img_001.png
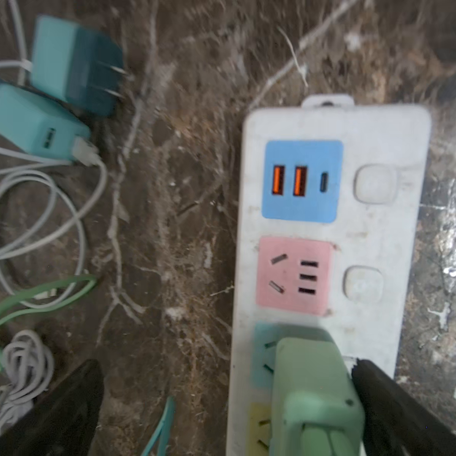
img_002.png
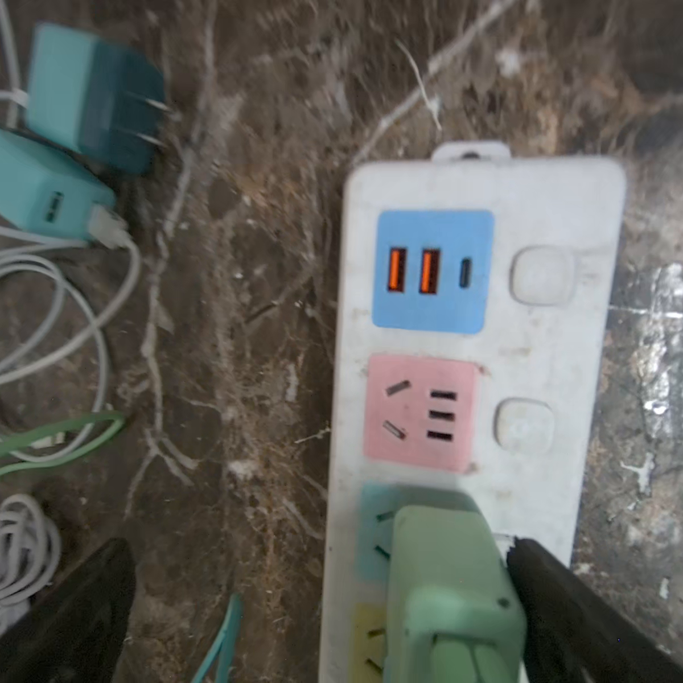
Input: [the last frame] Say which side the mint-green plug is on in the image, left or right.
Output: right
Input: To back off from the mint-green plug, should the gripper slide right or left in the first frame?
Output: left
